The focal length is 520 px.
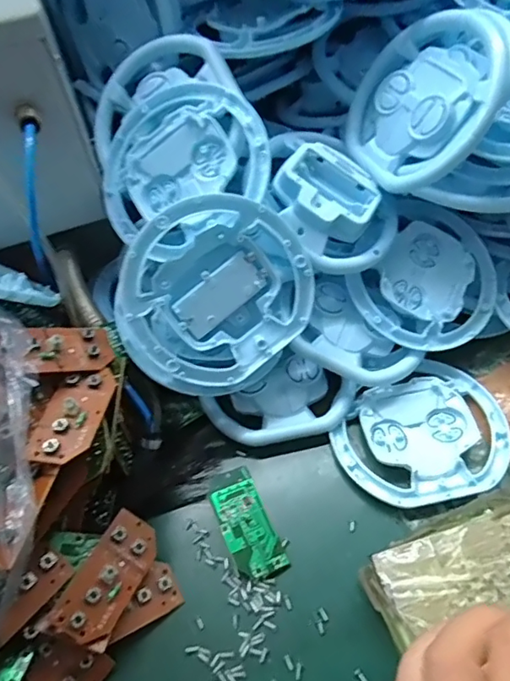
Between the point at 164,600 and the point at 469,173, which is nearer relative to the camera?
the point at 164,600

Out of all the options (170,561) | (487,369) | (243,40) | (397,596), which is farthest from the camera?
(487,369)

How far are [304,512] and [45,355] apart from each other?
6.62 inches

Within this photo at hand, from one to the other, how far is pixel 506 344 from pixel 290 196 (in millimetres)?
182

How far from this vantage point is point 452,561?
0.257 meters

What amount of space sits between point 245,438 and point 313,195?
154 mm

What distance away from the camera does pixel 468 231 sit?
361 mm

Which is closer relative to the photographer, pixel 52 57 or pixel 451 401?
pixel 52 57

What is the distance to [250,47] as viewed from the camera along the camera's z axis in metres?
0.315

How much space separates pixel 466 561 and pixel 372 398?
0.355ft

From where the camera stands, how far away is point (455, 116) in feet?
0.959

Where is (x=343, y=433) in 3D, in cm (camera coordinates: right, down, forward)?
(5.5, 5.8, 32.3)

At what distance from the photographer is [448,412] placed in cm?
32.8

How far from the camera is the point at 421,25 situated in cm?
31.2

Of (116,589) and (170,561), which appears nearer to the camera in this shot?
(116,589)

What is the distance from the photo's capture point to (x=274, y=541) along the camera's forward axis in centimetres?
28.7

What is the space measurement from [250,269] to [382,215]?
10.9 centimetres

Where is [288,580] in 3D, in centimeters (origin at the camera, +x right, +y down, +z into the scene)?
(1.8, 13.0, 27.8)

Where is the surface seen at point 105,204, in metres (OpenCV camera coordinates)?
(-0.093, -0.085, 0.322)

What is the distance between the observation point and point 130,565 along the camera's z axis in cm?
26.5

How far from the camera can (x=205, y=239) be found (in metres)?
0.289

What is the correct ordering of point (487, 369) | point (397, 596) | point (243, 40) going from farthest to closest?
point (487, 369), point (243, 40), point (397, 596)

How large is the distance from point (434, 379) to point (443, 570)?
0.125m
